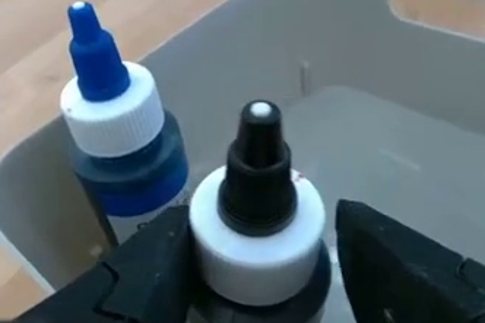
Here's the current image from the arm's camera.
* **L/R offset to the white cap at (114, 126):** left 38 millimetres
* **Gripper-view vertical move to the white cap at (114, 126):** up
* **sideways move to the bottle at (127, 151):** left 35 millimetres
